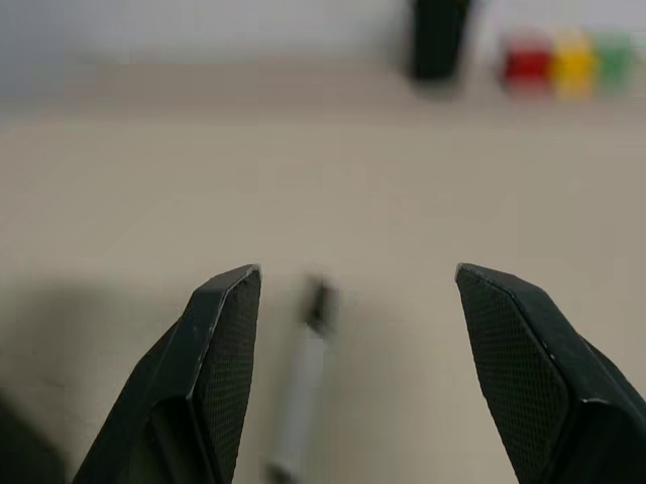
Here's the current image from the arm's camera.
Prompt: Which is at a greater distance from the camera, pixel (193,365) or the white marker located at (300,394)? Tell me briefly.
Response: Looks like the white marker located at (300,394).

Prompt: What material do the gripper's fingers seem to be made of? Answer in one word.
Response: Plastic

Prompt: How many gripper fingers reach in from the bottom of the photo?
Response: There are two gripper fingers.

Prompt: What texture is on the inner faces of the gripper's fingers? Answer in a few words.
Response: A fine grid-like texture

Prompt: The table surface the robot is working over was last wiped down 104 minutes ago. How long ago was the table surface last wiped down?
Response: It was last wiped down 104 minutes ago.

